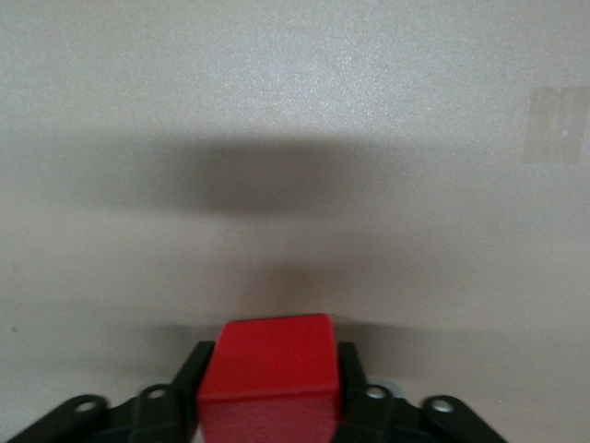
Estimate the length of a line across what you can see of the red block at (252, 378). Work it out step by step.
Physical size ≈ 4.8 cm
Edges: (204, 378), (338, 378)
Size in the image = 338 - 204 = 134 px
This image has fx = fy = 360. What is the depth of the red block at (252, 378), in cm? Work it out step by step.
Distance from the camera = focal length · physical size / size in the image = 360 · 4.8 / 134 = 12.9 cm
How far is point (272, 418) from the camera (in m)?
0.122
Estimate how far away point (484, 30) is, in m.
0.130
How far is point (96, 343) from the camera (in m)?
0.166
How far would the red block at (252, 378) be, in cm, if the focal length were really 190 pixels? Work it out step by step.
Distance from the camera = focal length · physical size / size in the image = 190 · 4.8 / 134 = 6.8 cm
